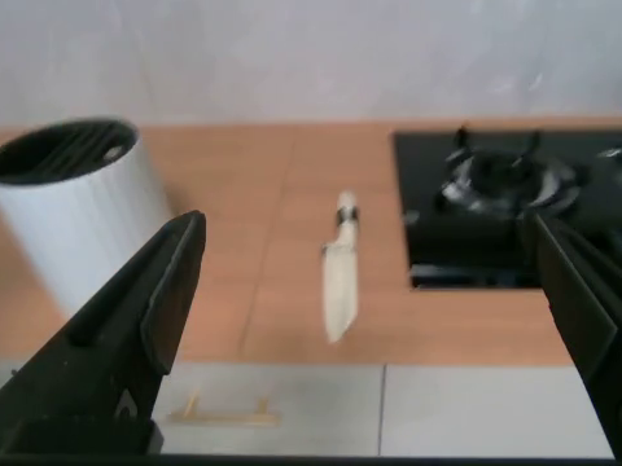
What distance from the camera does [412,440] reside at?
40.1 cm

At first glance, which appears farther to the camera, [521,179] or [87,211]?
[521,179]

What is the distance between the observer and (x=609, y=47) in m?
0.768

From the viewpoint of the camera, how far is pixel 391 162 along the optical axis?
29.60 inches

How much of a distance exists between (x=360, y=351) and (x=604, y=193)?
0.477 meters

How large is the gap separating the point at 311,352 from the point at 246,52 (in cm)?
62.4

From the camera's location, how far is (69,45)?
86.7 cm

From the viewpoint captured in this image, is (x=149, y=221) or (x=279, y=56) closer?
(x=149, y=221)

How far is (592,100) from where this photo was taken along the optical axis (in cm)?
84.1

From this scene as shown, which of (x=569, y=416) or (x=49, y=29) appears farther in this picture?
(x=49, y=29)

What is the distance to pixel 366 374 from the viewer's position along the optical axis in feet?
1.483

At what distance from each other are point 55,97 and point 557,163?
1.034 metres

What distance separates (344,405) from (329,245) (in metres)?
0.219

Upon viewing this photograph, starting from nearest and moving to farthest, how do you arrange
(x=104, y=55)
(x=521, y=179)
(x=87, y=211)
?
(x=87, y=211)
(x=521, y=179)
(x=104, y=55)

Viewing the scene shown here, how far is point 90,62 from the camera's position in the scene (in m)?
0.888

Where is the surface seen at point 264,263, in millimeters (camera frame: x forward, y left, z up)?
(581, 62, -42)

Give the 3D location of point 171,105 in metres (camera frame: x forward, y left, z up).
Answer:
(0.936, 0.304, 0.279)

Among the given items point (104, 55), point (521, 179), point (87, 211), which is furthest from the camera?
point (104, 55)

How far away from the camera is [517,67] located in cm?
80.9

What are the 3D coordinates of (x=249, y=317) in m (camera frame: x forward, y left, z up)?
(0.514, 0.074, -0.103)

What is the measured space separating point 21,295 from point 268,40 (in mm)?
598

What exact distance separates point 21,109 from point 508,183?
3.404 ft

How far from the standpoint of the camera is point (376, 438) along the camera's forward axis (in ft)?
1.334
